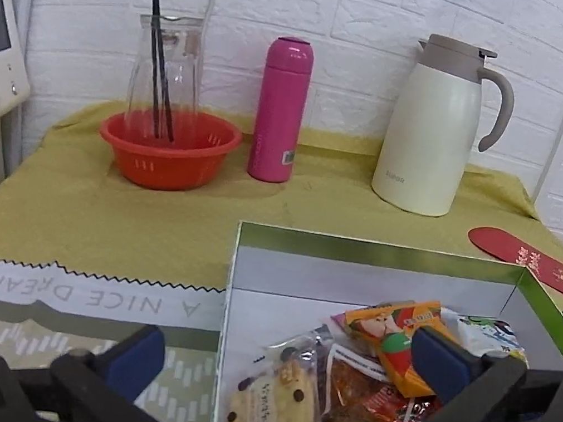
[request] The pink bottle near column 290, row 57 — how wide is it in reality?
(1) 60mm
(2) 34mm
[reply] 1
